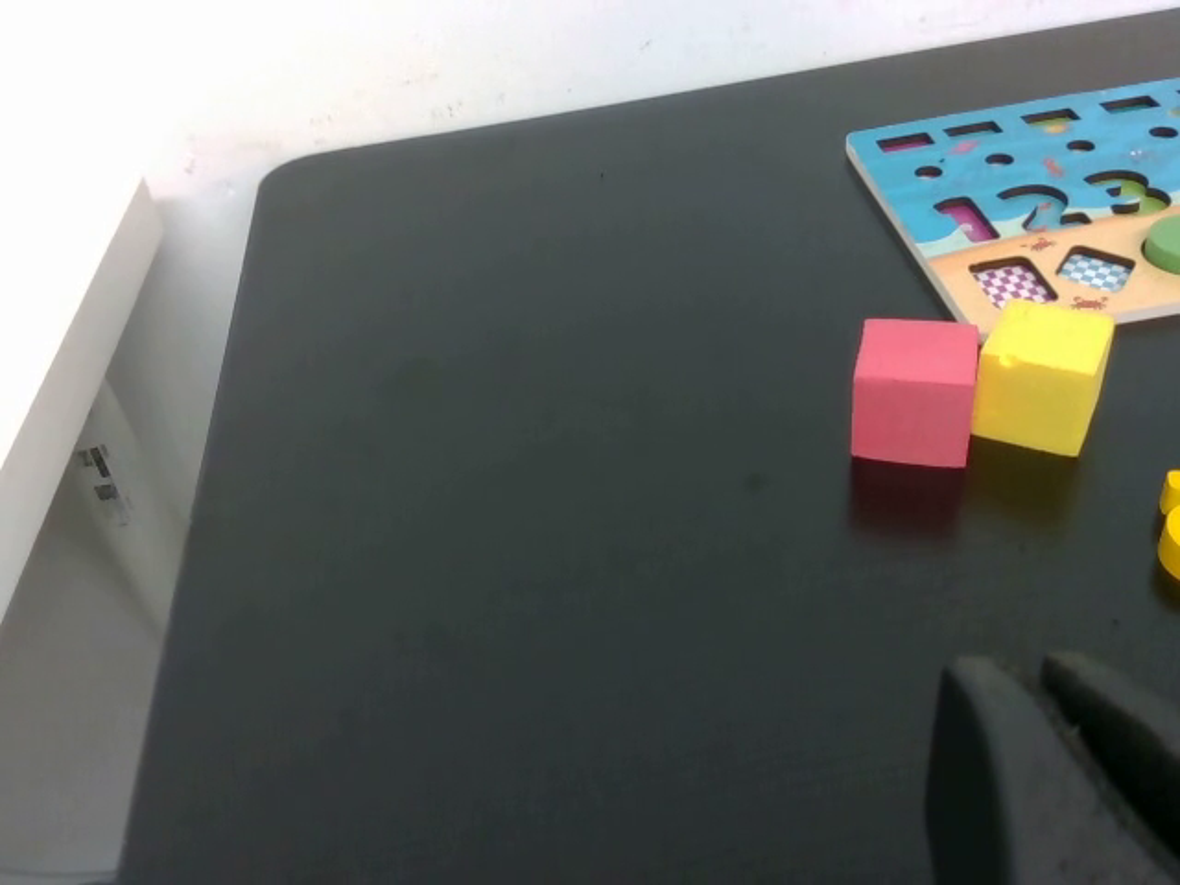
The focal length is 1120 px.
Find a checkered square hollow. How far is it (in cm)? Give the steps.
Location: (1083, 268)
Edge pixels: (1066, 262), (1125, 282)
Size in the image = √((1125 - 1066)² + (282 - 262)²) = 62 px
Physical size ≈ 2.4 cm
Distance from the camera = focal length · physical size / size in the image = 1120 · 2.4 / 62 = 43.4 cm
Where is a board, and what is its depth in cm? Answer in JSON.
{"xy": [1035, 201], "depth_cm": 50.2}
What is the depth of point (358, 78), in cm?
63.0
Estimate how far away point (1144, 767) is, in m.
0.09
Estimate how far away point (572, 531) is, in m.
0.38
